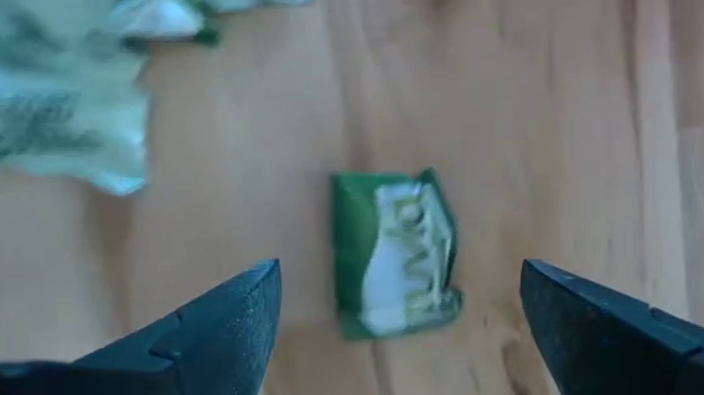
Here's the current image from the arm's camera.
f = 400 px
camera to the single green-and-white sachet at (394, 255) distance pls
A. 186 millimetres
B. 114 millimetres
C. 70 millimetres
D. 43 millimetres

B. 114 millimetres

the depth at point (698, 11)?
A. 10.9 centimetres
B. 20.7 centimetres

A. 10.9 centimetres

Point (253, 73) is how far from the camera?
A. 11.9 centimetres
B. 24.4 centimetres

A. 11.9 centimetres

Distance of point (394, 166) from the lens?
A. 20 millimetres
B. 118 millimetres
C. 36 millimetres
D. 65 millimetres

B. 118 millimetres

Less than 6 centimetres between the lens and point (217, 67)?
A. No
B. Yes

A. No

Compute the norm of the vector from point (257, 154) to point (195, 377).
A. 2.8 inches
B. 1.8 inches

A. 2.8 inches

